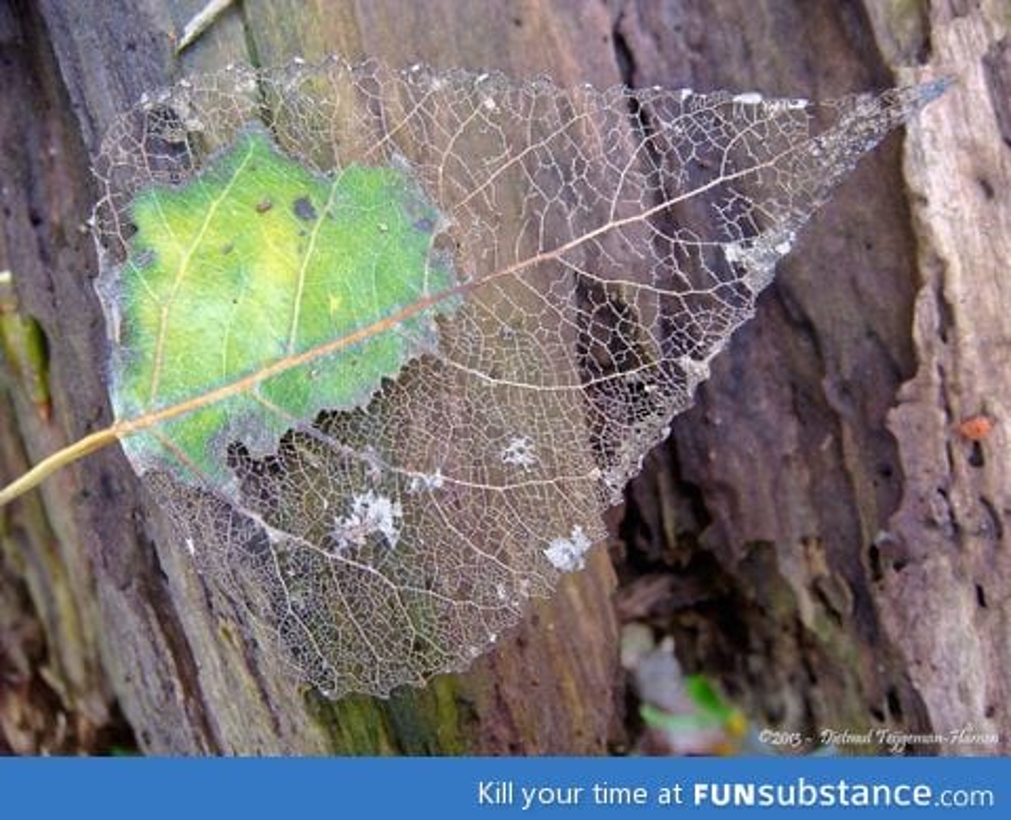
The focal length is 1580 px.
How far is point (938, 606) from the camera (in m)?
0.143
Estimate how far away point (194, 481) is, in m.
0.132
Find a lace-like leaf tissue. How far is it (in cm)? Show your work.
Location: (432, 325)
Edges: (142, 471), (938, 85)
Apparent span = √((938 − 142)² + (471 − 85)²) = 885 px
Physical span ≈ 7.3 cm
Depth = focal length × physical span ÷ apparent span = 1580 × 7.3 ÷ 885 = 13.0 cm
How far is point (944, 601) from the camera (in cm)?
14.3
